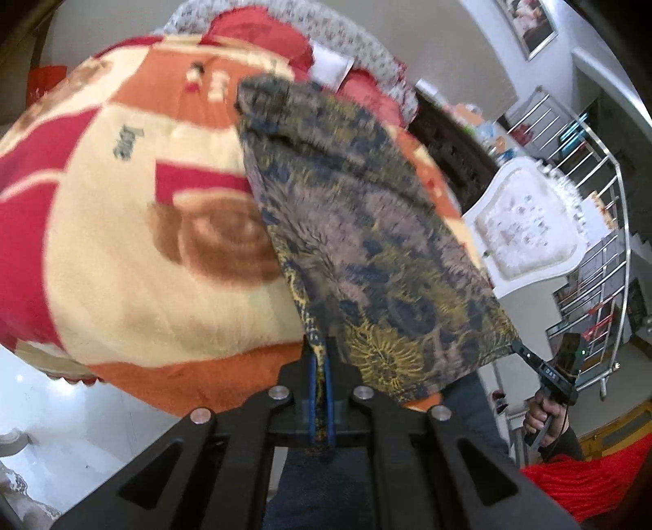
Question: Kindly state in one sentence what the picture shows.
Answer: The picture shows a black gripper holding a dark floral-patterned garment over a bed with a colourful blanket, in a room with a white chair and a metal railing.

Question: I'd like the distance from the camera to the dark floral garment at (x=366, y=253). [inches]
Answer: about 10.9 inches

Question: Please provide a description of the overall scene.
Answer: A dark floral garment is held by a black gripper above a bed covered with a thick orange, cream and red blanket. Red pillows lie at the far end of the bed, and a white upholstered chair and a metal railing stand to the right. A person's hand at the right grips a black handheld device.

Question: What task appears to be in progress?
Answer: Handling or folding a garment on a bed

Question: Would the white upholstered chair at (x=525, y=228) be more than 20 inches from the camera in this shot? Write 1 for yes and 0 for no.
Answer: 1

